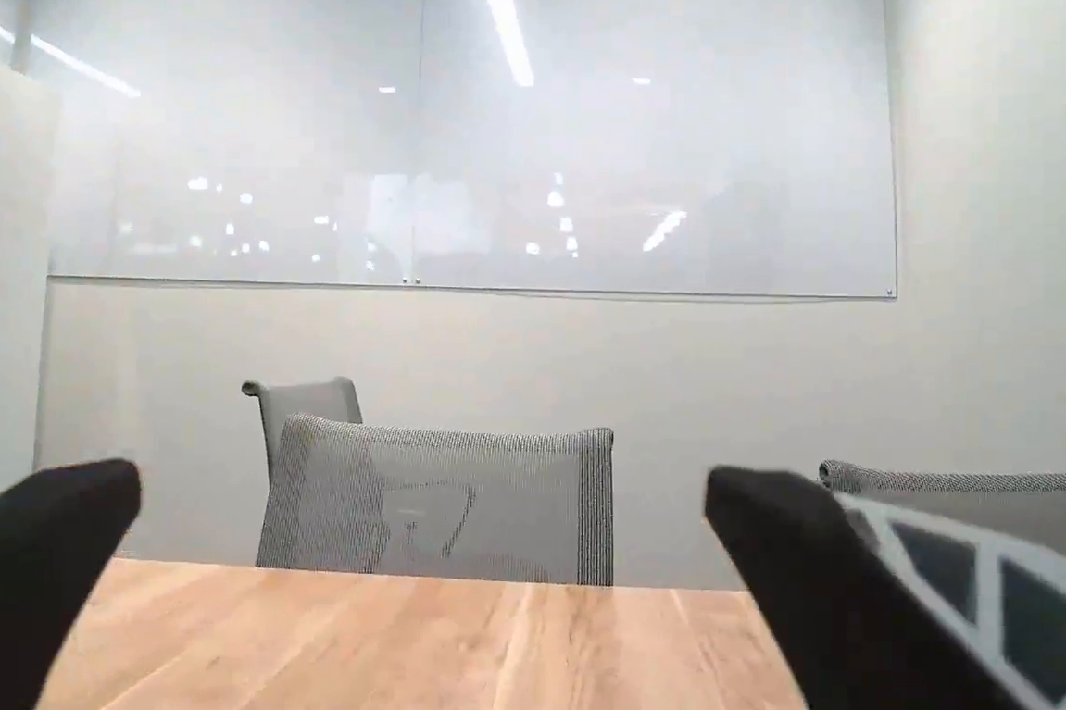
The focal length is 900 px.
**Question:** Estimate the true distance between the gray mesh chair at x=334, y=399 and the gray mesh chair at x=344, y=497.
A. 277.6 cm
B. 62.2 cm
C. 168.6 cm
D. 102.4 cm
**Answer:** D.

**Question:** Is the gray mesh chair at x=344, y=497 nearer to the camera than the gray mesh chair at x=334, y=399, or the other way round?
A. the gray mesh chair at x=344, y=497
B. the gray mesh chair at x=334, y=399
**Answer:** A.

